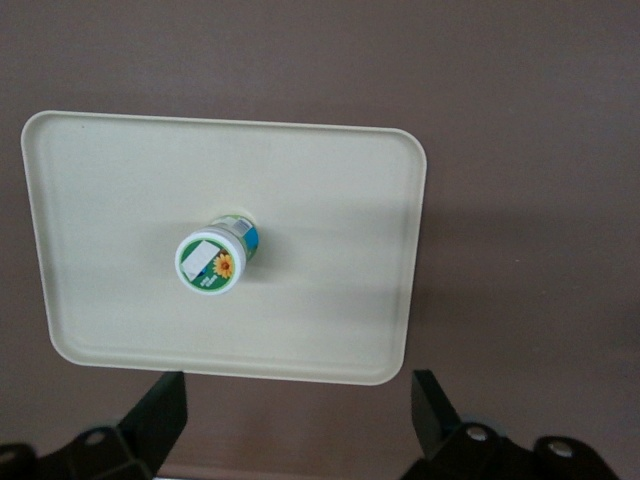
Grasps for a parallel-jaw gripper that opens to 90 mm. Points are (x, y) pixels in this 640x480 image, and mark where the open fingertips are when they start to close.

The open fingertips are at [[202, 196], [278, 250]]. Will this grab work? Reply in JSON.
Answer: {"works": false, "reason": "slips"}

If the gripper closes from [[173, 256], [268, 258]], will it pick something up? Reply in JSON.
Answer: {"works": true}

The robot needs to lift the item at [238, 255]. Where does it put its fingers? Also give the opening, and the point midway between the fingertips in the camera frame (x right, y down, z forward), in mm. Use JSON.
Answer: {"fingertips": [[187, 222], [250, 282]], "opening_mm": 74, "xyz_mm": [-90, 11, 329]}

